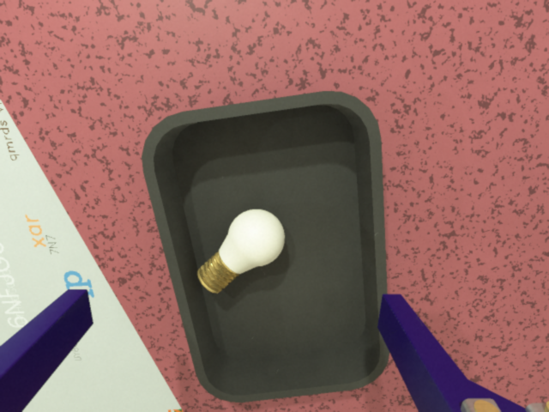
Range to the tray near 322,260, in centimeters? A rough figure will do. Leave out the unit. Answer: 18
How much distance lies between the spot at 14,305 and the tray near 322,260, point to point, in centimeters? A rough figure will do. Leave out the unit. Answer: 19
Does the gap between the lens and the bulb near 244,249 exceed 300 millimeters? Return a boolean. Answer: false
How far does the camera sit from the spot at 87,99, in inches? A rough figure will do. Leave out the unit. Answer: 6
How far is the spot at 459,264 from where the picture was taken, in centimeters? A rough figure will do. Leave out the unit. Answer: 19
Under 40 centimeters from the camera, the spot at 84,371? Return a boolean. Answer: true
